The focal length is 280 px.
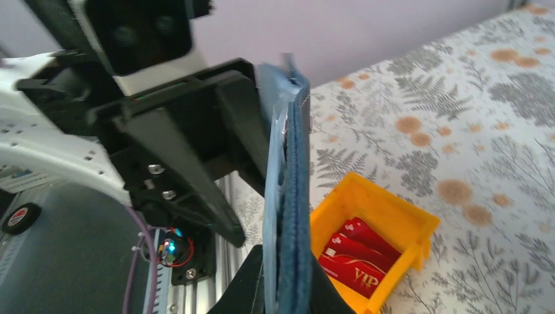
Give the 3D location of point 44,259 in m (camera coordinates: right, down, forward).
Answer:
(-0.461, 0.197, 0.548)

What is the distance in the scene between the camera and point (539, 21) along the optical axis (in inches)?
21.47

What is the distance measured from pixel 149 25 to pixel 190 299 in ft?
1.274

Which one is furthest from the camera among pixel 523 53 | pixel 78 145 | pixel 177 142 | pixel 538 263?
pixel 523 53

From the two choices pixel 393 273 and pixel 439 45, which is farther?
pixel 439 45

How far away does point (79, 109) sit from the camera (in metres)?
0.235

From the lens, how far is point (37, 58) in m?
0.263

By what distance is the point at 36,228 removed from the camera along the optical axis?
61.9 cm

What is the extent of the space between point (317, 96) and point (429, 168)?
0.284 meters

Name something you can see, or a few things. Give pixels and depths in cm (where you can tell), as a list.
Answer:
- orange bin (400,219): 33.0 cm
- holder (297,197)
- table (458,131): 44.5 cm

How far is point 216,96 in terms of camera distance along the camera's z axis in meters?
0.160

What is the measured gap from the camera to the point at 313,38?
60.2 centimetres

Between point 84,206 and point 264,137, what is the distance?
0.645m

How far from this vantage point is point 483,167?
394 mm

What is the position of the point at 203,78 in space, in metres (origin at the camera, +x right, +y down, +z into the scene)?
(-0.046, -0.049, 0.169)

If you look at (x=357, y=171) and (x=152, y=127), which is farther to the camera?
(x=357, y=171)

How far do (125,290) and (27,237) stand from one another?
347 mm

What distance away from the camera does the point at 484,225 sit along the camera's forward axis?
345 millimetres
